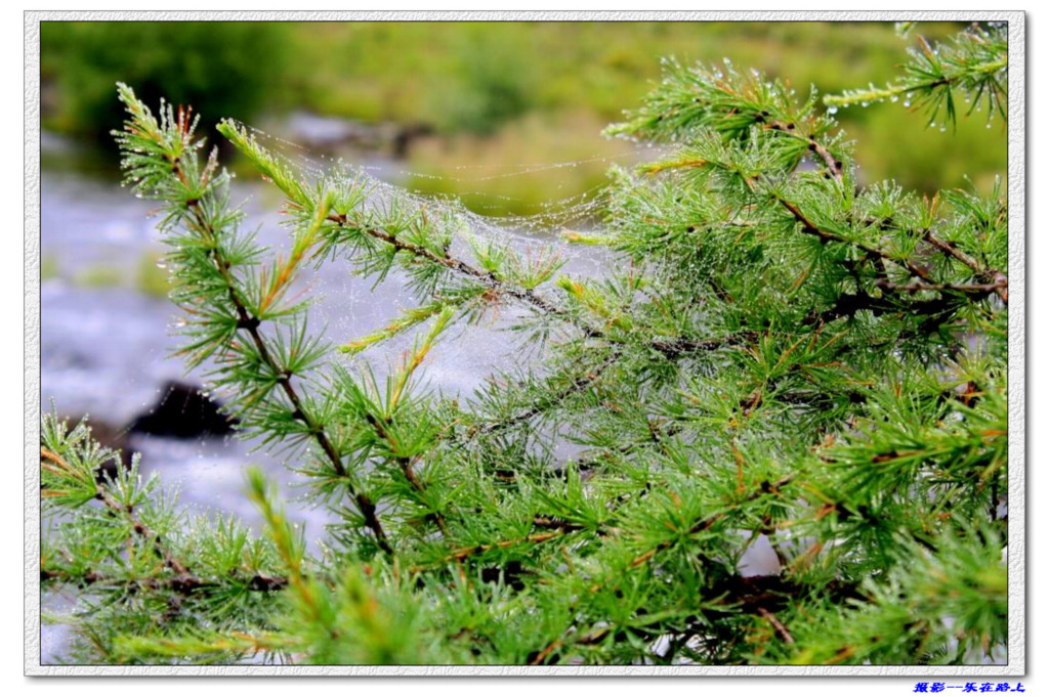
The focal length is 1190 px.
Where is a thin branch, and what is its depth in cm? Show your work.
Pixel: (281, 373)
Endpoints: (171, 162), (388, 552)
Size in the image = √((388 - 171)² + (552 - 162)²) = 446 px
Physical size ≈ 22.9 cm
Depth = focal length · physical size / size in the image = 1190 · 22.9 / 446 = 61.1 cm
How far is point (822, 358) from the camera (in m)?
0.69
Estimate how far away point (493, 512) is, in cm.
65.0
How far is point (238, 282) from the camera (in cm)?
60.0
